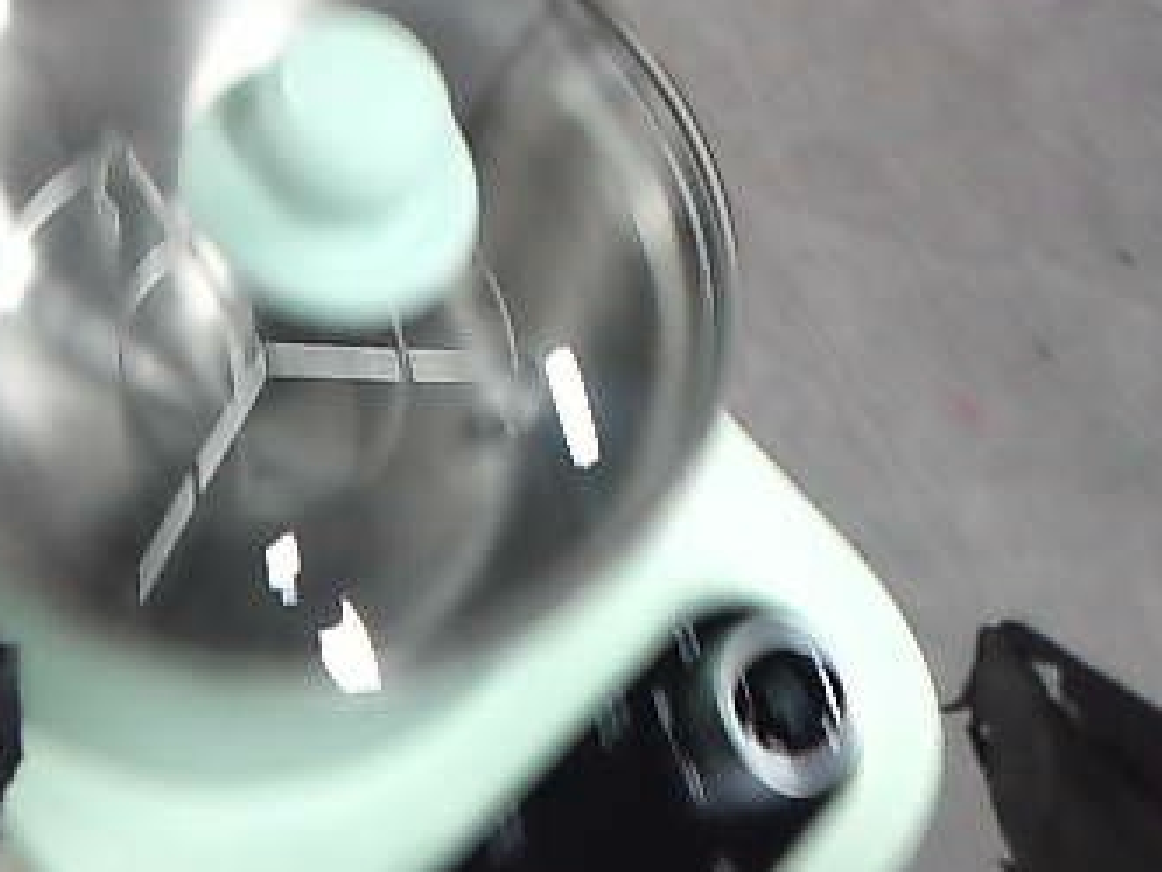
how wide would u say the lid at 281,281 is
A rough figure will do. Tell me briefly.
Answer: It's about 4 cm across.
